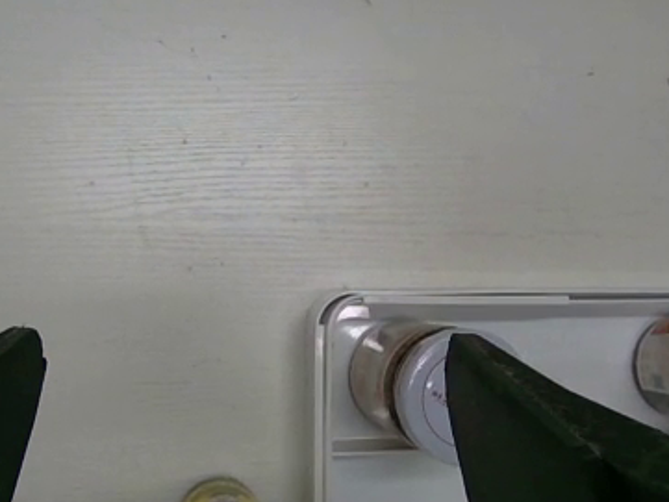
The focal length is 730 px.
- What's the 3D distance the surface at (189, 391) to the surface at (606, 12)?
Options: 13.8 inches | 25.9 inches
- 13.8 inches
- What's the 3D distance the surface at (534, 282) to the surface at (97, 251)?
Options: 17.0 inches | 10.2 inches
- 10.2 inches
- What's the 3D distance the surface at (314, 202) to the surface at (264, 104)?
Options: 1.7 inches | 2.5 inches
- 2.5 inches
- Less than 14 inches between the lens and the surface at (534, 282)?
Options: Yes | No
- No
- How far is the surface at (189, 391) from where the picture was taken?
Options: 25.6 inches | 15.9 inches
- 15.9 inches
